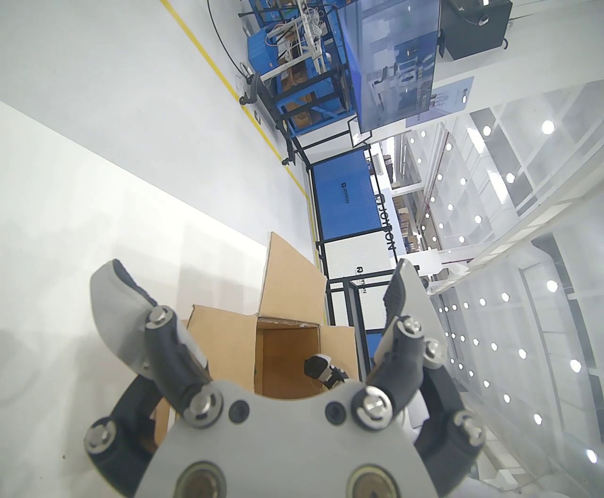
Farther one, the point at (488, 192) or the point at (475, 95)?
[A] the point at (488, 192) [B] the point at (475, 95)
A
Quick one: the point at (46, 313) or the point at (148, 211), which is farther out from the camera?
[A] the point at (148, 211) [B] the point at (46, 313)
A
Which is nearest the camera out of the point at (294, 228) and the point at (170, 56)?
[A] the point at (294, 228) [B] the point at (170, 56)
B
